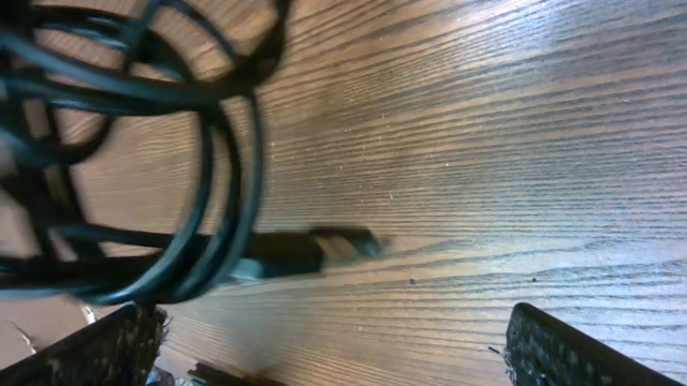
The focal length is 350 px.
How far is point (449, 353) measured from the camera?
24.1cm

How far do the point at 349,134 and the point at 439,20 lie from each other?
82 millimetres

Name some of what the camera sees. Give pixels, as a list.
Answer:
- plug (321,249)

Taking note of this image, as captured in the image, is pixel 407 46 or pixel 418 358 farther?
pixel 418 358

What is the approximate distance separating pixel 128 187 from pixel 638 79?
46.9cm

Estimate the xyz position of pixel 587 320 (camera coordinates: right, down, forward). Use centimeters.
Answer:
(13.0, 6.8, 18.1)

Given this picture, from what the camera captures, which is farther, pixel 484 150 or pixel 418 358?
pixel 418 358

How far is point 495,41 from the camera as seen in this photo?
6.24 inches

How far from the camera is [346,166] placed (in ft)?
0.755

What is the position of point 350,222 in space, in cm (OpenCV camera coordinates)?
(0.7, 2.2, 24.6)

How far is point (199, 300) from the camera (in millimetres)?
426

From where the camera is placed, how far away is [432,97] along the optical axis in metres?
0.183

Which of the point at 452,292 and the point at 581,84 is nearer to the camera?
the point at 581,84

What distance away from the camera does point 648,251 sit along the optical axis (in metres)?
0.156

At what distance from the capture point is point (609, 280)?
0.169 m

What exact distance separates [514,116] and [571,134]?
2.5 centimetres

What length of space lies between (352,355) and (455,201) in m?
0.180

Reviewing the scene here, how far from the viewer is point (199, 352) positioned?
1.610 feet
